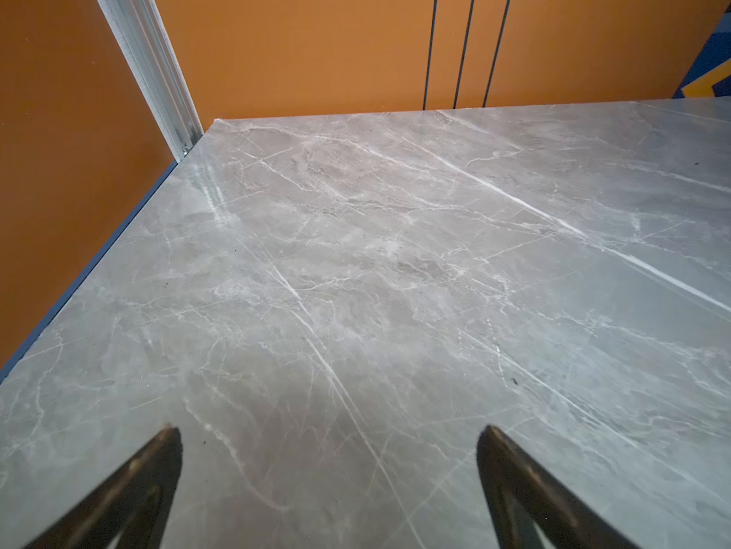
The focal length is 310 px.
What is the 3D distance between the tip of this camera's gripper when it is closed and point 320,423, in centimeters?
7.5

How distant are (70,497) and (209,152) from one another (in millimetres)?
329

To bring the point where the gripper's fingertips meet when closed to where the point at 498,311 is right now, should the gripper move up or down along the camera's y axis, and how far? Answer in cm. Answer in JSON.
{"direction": "up", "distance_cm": 2.8}

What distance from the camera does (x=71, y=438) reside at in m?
0.156

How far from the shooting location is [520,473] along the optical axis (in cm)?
8.3

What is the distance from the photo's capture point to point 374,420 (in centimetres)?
16.5

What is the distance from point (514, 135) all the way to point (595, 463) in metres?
0.296

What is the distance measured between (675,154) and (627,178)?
0.062 metres

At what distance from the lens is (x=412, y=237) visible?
0.823ft

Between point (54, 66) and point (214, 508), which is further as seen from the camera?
point (54, 66)

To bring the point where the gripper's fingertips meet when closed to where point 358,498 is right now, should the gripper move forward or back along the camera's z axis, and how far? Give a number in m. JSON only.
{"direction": "forward", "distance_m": 0.050}

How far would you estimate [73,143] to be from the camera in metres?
0.276

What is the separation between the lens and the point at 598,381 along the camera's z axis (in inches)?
7.04

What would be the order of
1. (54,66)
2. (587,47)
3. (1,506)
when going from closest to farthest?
(1,506) → (54,66) → (587,47)

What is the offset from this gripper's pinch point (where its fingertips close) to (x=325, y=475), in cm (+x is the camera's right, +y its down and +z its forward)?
(-0.8, 4.2, 5.5)

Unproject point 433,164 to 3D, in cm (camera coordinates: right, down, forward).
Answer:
(6.6, -10.3, 31.7)

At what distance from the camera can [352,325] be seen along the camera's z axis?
0.201 meters

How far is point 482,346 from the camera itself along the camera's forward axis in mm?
192

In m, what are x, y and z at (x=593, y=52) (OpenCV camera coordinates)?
(0.245, -0.227, 0.364)

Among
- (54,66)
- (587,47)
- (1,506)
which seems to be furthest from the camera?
(587,47)

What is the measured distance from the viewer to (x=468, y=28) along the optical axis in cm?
35.0

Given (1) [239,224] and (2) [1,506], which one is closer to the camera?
(2) [1,506]

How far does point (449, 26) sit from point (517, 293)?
298 mm

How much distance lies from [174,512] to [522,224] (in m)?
0.283

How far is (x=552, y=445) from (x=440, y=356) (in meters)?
0.062

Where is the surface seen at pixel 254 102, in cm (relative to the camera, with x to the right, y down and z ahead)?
(-15.6, -22.2, 40.7)

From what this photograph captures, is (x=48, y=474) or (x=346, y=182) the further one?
(x=346, y=182)
